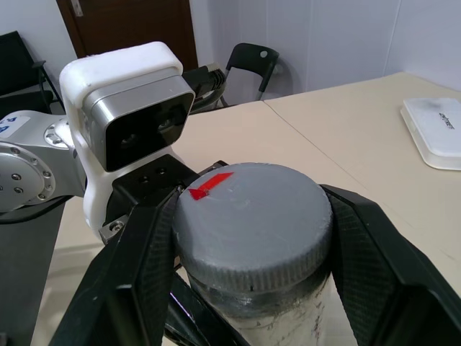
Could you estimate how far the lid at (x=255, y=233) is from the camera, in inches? 3.0 in.
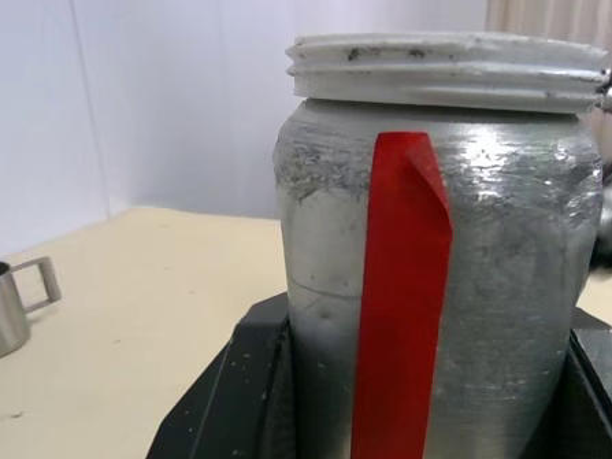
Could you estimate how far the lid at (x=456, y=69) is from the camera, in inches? 2.4 in.
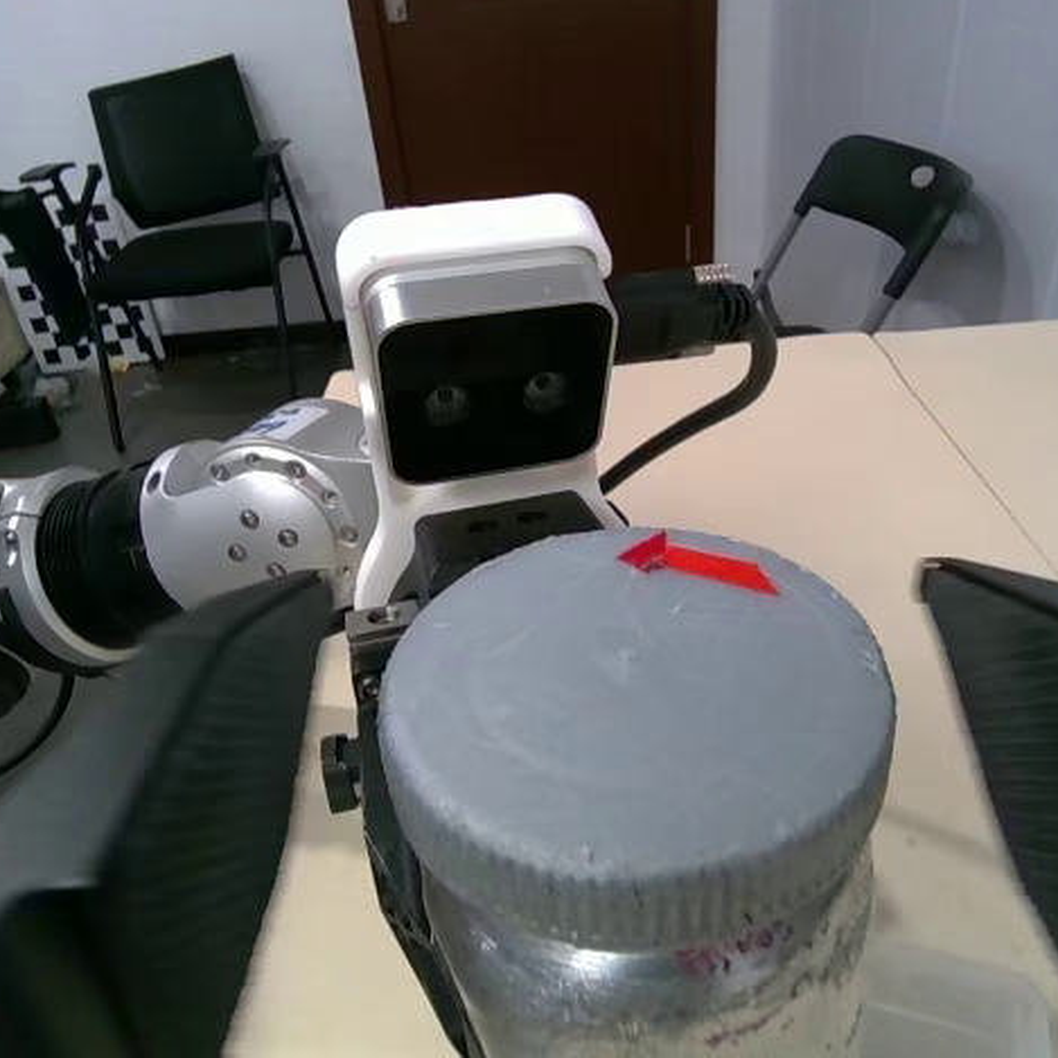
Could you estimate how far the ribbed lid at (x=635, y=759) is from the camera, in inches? 2.9 in.
